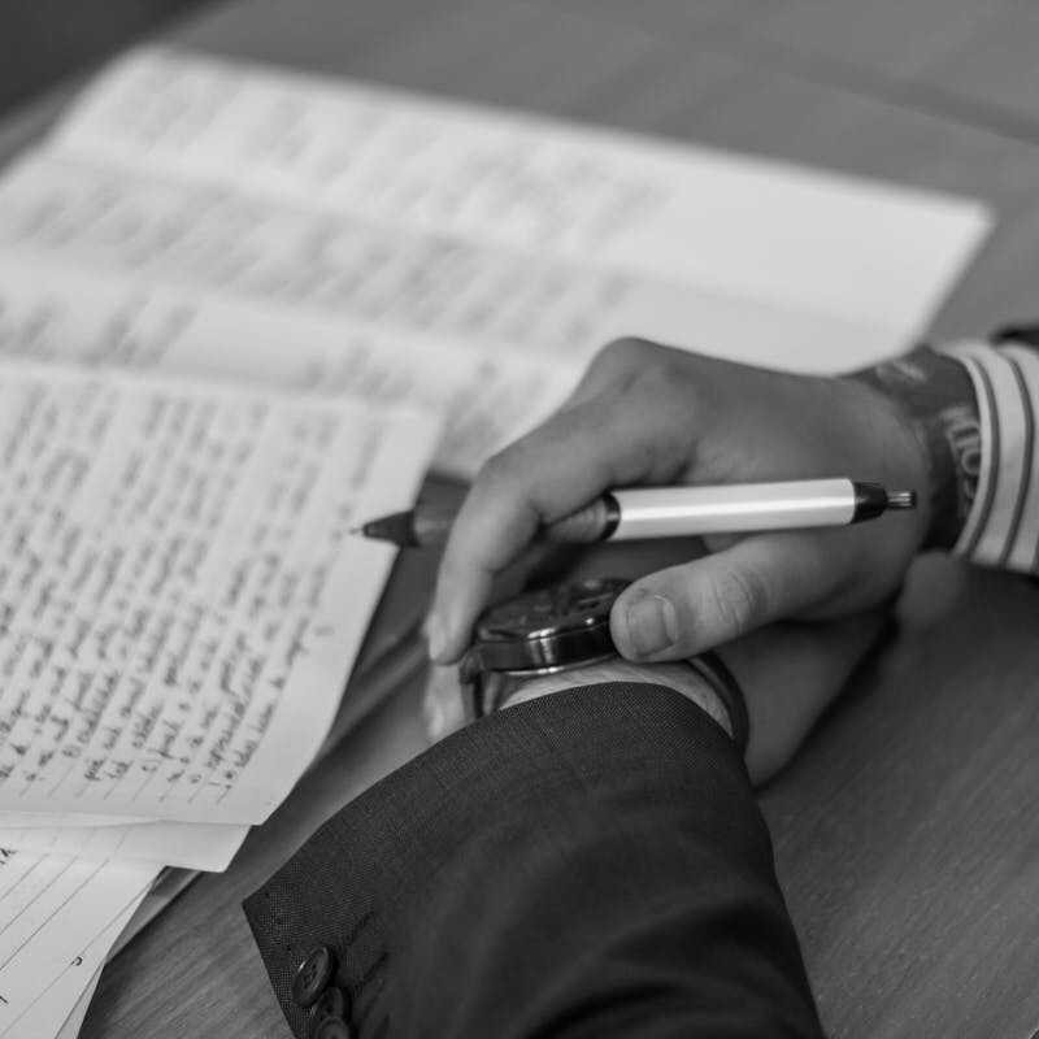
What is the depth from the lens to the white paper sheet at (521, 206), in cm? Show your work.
Edge pixels: (81, 95), (961, 271)
True size parallel to the image plane: about 28.5 cm
Size in pixels = sqrt((961 - 81)^2 + (271 - 95)^2) = 897 px
Focal length: about 2870 px
Depth = focal length * true size / size in pixels = 2870 * 28.5 / 897 = 91.2 cm
